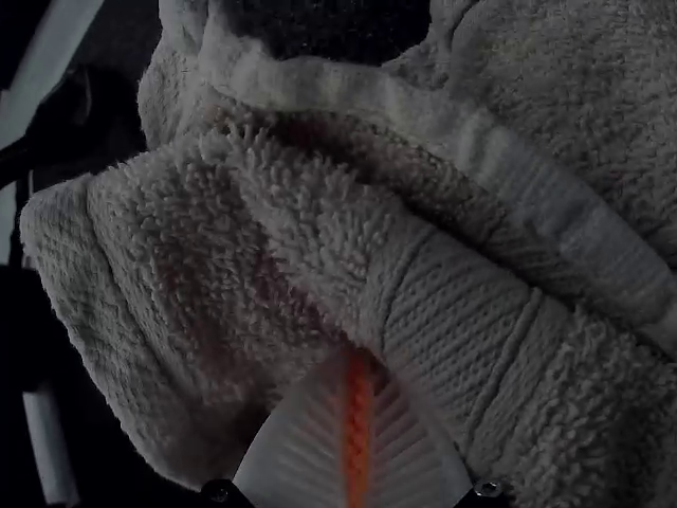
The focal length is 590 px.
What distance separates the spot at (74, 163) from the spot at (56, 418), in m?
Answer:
0.146
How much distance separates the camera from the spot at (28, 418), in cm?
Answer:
27.6
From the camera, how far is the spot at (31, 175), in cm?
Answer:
37.3
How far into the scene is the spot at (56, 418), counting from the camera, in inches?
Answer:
11.3
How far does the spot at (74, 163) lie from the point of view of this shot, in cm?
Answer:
29.4
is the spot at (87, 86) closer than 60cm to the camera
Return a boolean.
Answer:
true
